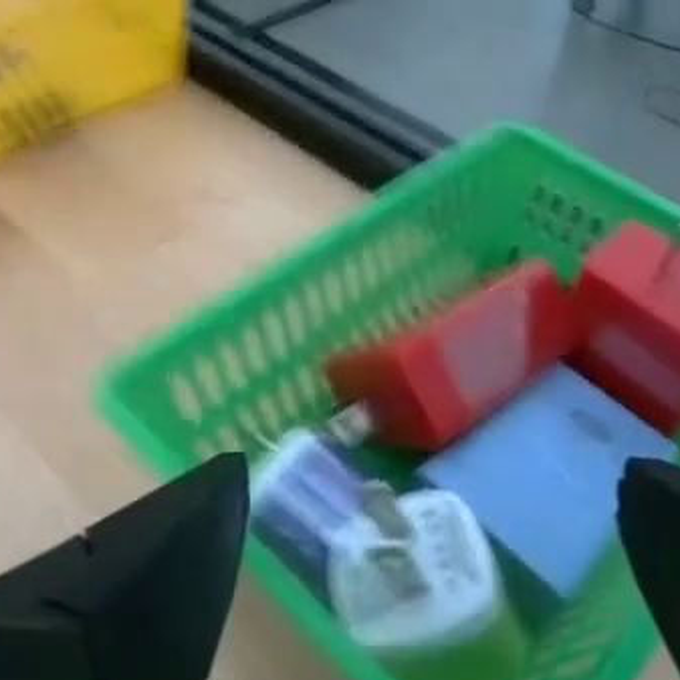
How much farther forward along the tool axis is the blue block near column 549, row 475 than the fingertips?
The approach depth from the fingertips to the blue block near column 549, row 475 is about 0.037 m.

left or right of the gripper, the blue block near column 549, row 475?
In the photo, the blue block near column 549, row 475 is found to the right of the gripper.

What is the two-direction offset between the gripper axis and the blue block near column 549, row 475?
Aligning the claw with the blue block near column 549, row 475 in the tool frame takes 0.032 m right and 0.021 m down.

